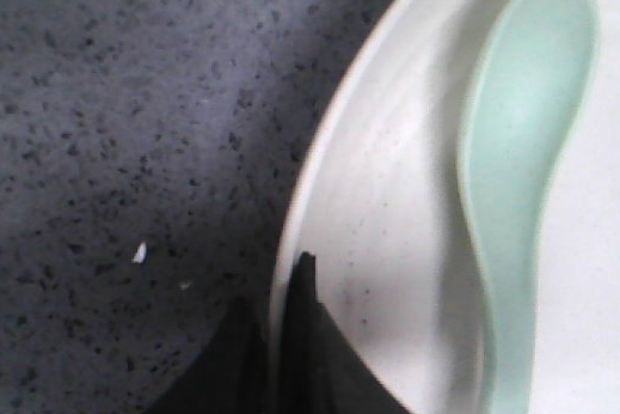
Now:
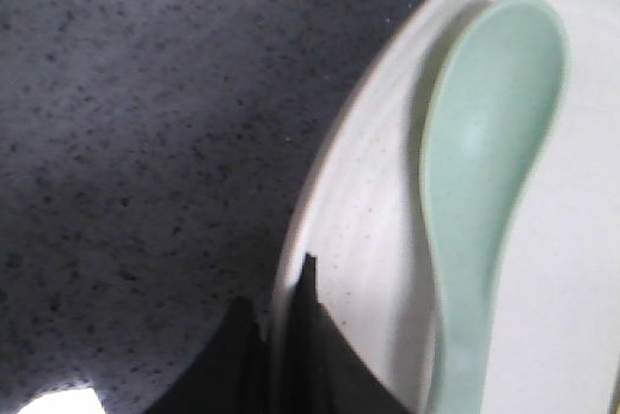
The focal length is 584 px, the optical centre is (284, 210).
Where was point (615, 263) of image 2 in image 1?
out of view
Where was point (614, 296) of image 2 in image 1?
out of view
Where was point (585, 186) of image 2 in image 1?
out of view
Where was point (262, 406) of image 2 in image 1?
on the gripper
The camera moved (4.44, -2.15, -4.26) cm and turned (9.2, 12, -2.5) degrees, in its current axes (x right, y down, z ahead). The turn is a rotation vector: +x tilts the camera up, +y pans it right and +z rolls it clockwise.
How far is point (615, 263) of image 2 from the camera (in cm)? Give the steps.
Same point in image 1: out of view, so can't triangulate
Estimated depth ~ 20.8 cm
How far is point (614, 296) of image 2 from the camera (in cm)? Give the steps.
Same point in image 1: out of view, so can't triangulate
Estimated depth ~ 21.0 cm
